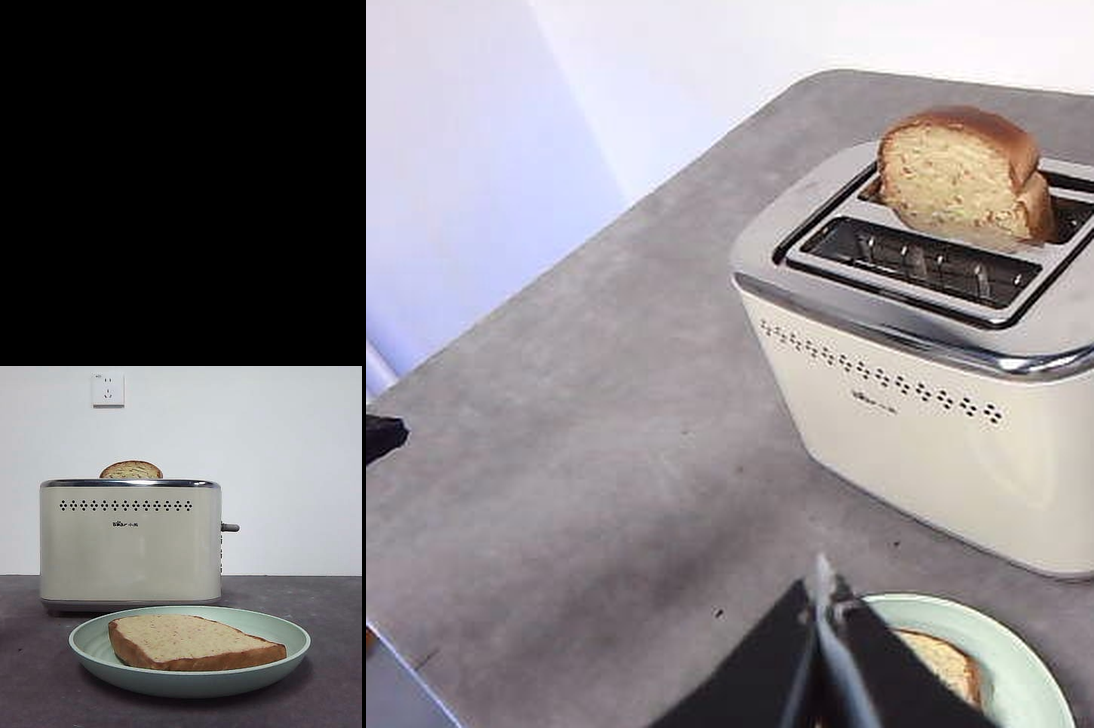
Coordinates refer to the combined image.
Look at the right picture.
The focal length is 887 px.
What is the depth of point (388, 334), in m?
1.439
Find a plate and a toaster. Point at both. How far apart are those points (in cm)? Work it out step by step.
Plate: at (1034, 691), depth ≈ 47.2 cm
Toaster: at (964, 395), depth ≈ 42.3 cm
Gap across the image ≈ 16.1 cm
Depth gap = 47.2 - 42.3 = 4.9 cm
Distance = √(gap across the image² + depth gap²) = √(16.1² + 4.9²) = 16.8 cm
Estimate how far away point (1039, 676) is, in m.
0.470
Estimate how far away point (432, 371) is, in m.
0.870
